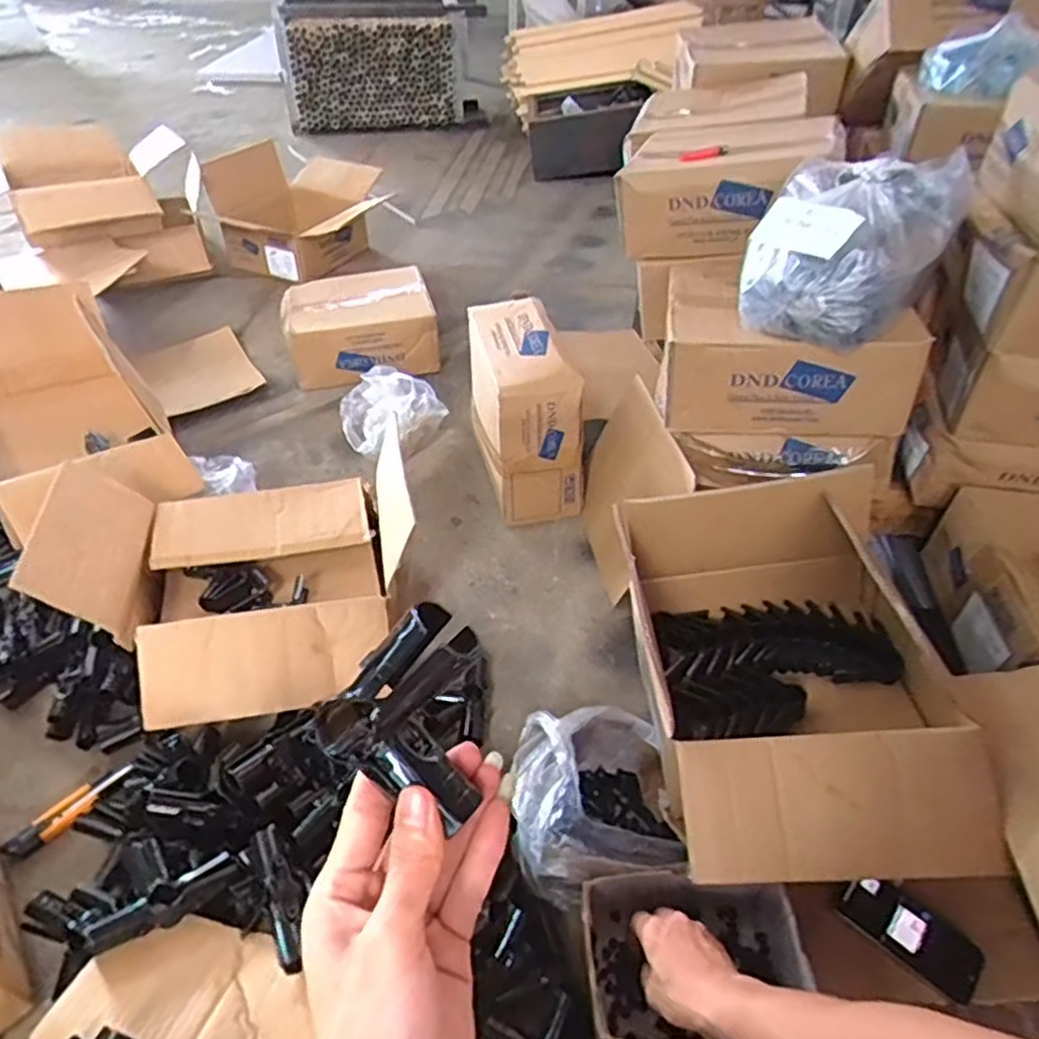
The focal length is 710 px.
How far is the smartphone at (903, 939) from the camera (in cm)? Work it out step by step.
Opposite edges: (847, 884), (977, 985)
Physical size parallel to the image plane ≈ 17.4 cm
Size in pixels = √((977 − 847)² + (985 − 884)²) = 165 px
Distance from the camera = focal length × physical size / size in pixels = 710 × 17.4 / 165 = 74.9 cm
